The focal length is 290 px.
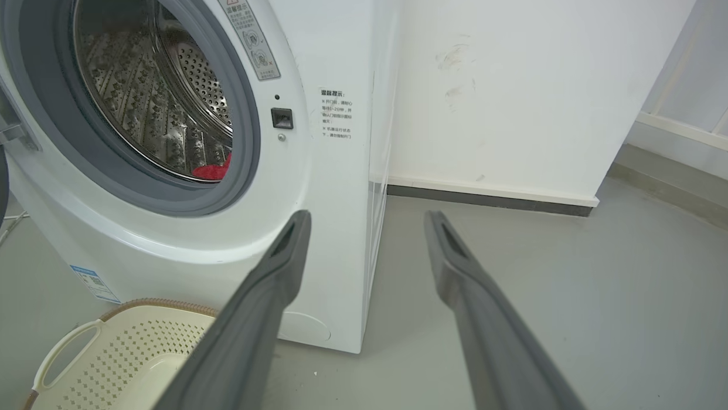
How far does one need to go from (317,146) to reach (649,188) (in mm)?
1499

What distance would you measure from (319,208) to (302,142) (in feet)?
0.267

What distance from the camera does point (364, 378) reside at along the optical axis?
543mm

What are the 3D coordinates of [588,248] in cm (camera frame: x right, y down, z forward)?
(66.6, 12.9, 84.1)

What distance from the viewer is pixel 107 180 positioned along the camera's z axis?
415 millimetres

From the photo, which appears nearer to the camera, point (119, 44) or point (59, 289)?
point (119, 44)

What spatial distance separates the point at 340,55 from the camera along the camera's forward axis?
24.5 cm

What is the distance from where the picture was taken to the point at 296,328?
0.534 meters

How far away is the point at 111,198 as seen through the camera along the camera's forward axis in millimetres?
439

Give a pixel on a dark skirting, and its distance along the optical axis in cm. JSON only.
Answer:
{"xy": [487, 200], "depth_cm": 98.1}

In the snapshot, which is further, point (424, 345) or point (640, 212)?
point (640, 212)

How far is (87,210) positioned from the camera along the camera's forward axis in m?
0.455

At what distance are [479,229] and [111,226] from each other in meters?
0.898

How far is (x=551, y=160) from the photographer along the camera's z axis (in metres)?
0.865

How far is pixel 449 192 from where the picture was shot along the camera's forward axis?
99.3cm

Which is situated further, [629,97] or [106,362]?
[629,97]

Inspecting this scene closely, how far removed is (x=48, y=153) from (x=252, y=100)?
14.49 inches

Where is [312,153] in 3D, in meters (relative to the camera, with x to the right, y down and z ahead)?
(-0.056, -0.056, 0.306)
